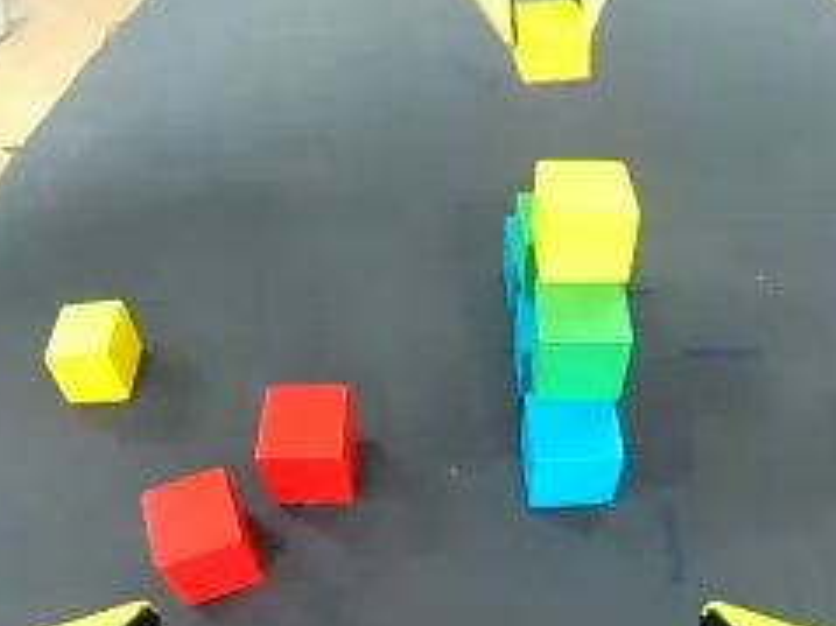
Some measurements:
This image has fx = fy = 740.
[request] Tell me the distance from the camera to the blue cube at (568, 435).
[reply] The camera is 23.8 cm from the blue cube at (568, 435).
[request] How wide does the red cube at (306, 442) measure?
[reply] 3.3 cm or so.
[request] How far off is the red cube at (306, 442) from the blue cube at (568, 435)?
[reply] Roughly 8.6 cm in a straight line.
